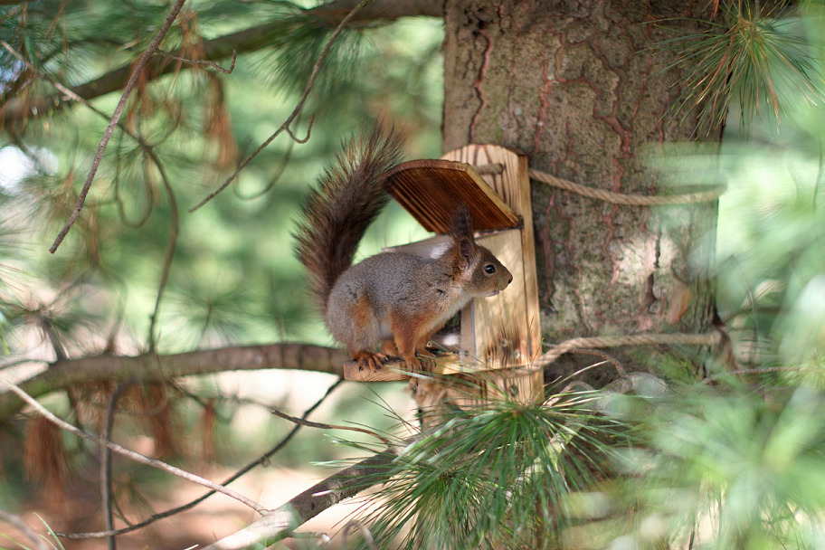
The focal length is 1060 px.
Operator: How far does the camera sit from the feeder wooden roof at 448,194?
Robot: around 102 cm
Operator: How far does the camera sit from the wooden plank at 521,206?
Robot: around 101 cm
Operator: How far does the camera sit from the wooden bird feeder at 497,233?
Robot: around 105 cm
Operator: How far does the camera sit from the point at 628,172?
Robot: around 103 cm
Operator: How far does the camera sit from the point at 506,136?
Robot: around 106 cm
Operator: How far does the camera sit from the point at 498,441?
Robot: around 80 cm
